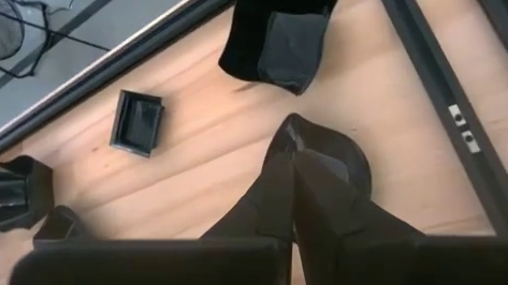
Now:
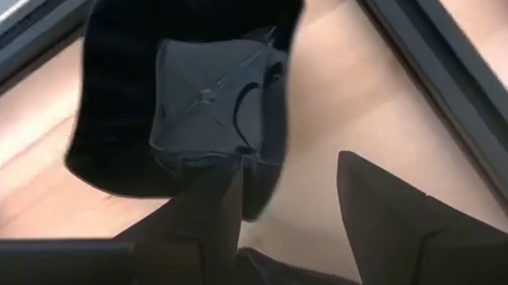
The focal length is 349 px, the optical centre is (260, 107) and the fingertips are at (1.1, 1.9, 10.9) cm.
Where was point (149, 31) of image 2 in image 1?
[267, 6]
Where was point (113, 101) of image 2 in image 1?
[243, 40]
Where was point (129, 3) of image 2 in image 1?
out of view
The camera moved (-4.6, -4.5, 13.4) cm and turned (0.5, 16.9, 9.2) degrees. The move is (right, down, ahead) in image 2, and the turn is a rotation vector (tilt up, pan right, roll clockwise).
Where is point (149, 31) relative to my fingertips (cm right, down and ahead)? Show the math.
Match in image 1: (267, 6)
Lens distortion: small, but the shift is too small to rely on once the turn is undone
Depth by eye ≈ 15.8 cm
Right of the camera = (x - centre x) * depth / focal length = (149 - 260) * 15.8 / 349 = -5.0 cm
Down from the camera = (y - centre y) * depth / focal length = (31 - 107) * 15.8 / 349 = -3.4 cm
Offset = (right, down, depth) - fingertips = (-5.0, -3.4, 15.8) - (1.1, 1.9, 10.9) = (-6.1, -5.3, 4.9) cm
Is that point where the fingertips would close? no
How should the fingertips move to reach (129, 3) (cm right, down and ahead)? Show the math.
Match in image 1: out of view, so can't triangulate
Depth by eye ≈ 14.6 cm
Right of the camera = (x - centre x) * depth / focal length = (129 - 260) * 14.6 / 349 = -5.5 cm
Down from the camera = (y - centre y) * depth / focal length = (3 - 107) * 14.6 / 349 = -4.4 cm
Offset = (right, down, depth) - fingertips = (-5.5, -4.4, 14.6) - (1.1, 1.9, 10.9) = (-6.6, -6.3, 3.7) cm
Is that point where the fingertips would close? no
